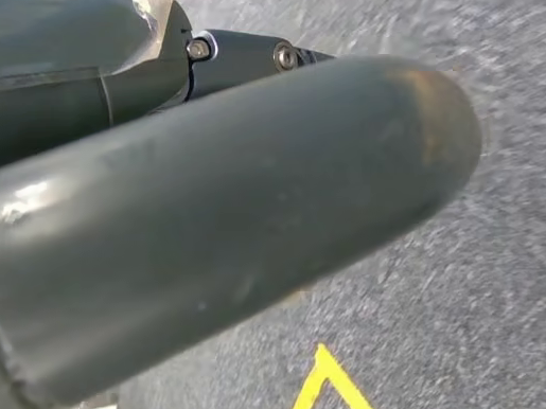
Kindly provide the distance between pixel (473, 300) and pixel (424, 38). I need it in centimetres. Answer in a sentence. The direct distance between pixel (473, 300) and pixel (424, 38) works out to 31.6 centimetres.
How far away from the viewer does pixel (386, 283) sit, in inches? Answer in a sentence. The camera sees pixel (386, 283) at a depth of 24.1 inches.
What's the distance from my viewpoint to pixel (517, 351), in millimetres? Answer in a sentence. Pixel (517, 351) has a depth from the camera of 479 millimetres.
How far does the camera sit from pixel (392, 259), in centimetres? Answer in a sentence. The depth of pixel (392, 259) is 60.6 centimetres.
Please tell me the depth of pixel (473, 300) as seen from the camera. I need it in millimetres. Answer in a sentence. Looking through the camera, pixel (473, 300) is about 518 millimetres away.
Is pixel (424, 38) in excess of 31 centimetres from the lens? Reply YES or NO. YES
